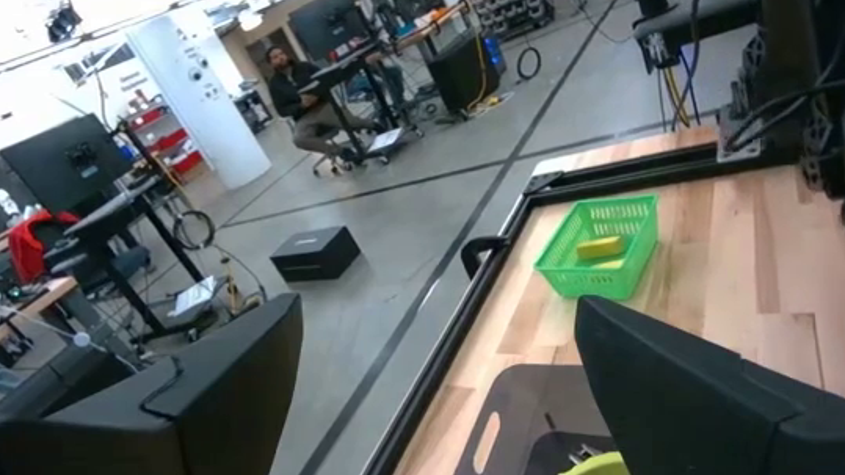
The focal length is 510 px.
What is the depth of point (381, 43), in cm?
391.5
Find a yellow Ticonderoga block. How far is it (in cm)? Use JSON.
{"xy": [602, 246], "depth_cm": 61.4}
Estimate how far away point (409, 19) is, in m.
4.471
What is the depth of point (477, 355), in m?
0.601
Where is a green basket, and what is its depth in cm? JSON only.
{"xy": [620, 215], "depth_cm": 66.2}
